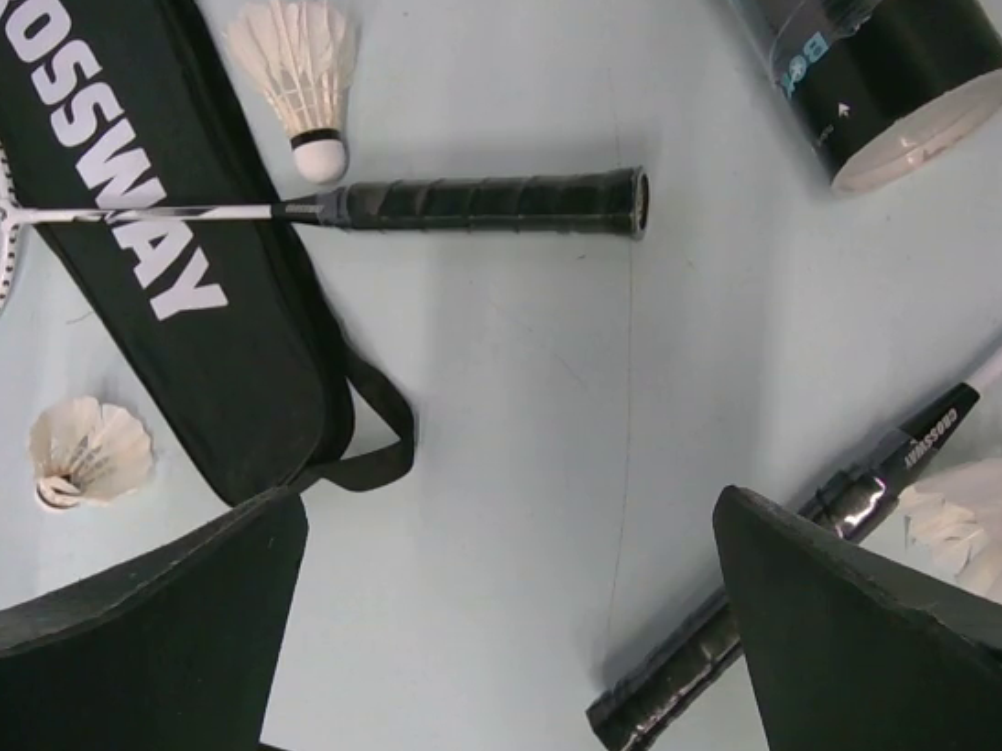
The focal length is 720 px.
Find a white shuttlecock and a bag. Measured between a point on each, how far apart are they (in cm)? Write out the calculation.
White shuttlecock: pixel (88, 446), depth ≈ 42.7 cm
Bag: pixel (99, 85), depth ≈ 45.4 cm
Gap in the image plane ≈ 23.1 cm
Depth gap = 45.4 - 42.7 = 2.7 cm
Total distance = sqrt(gap in the image plane^2 + depth gap^2) = sqrt(23.1^2 + 2.7^2) = 23.3 cm
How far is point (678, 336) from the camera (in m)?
0.32
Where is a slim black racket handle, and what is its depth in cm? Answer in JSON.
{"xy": [609, 200], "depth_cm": 30.5}
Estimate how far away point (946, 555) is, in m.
0.27
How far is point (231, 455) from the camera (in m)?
0.39
